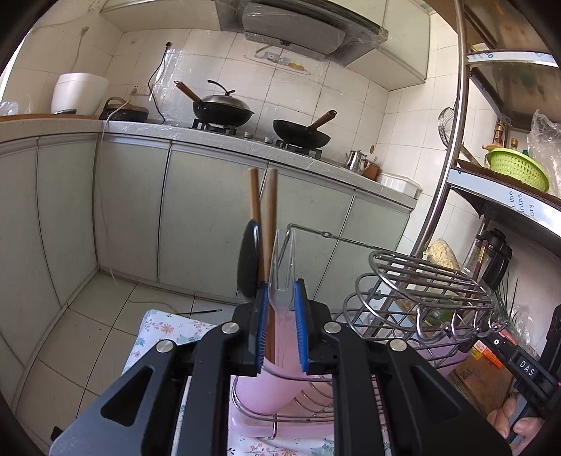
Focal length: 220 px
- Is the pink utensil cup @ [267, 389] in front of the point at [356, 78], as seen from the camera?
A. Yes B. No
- A
